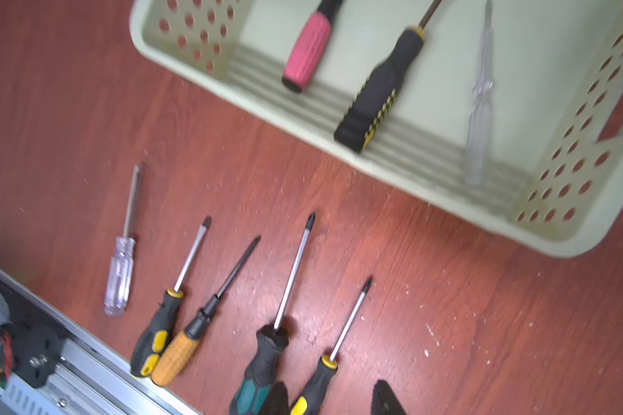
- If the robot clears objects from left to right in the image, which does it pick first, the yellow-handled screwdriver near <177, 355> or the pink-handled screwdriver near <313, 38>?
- the yellow-handled screwdriver
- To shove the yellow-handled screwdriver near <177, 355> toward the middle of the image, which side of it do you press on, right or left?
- left
